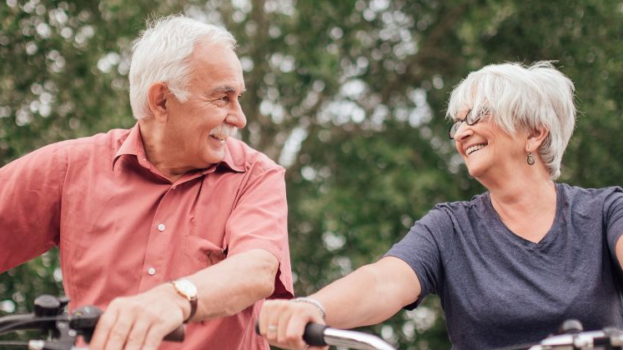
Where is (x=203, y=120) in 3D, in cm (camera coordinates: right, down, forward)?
(-31, -16, 263)

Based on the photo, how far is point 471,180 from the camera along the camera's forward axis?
12158 mm

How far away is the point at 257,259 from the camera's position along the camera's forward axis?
220 centimetres

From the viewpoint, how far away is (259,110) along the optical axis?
42.2 feet

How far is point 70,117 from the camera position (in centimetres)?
898

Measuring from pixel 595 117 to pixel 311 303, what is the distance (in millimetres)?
10590

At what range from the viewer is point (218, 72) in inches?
105

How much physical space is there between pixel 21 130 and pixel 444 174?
631 centimetres

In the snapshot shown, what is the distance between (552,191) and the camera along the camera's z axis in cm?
264

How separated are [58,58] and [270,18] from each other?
14.2 feet

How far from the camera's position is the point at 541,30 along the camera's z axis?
12.1 m

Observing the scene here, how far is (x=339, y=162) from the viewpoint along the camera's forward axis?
43.0ft

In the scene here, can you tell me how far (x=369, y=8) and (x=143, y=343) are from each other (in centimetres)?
1178

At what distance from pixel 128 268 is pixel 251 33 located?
1078cm

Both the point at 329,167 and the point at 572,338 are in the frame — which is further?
the point at 329,167

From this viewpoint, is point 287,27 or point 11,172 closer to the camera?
point 11,172

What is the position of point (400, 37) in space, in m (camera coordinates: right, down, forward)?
(1.29, -2.00, 13.29)

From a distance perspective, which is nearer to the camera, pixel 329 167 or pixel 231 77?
pixel 231 77

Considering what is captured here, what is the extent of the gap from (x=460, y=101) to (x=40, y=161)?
1.25 metres

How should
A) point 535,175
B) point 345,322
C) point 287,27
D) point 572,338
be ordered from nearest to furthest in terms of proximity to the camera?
1. point 572,338
2. point 345,322
3. point 535,175
4. point 287,27

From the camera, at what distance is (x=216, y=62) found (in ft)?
8.75

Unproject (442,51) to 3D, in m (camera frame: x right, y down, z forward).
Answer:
(1.88, -1.78, 13.19)

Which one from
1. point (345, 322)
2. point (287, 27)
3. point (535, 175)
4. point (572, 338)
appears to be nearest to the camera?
point (572, 338)
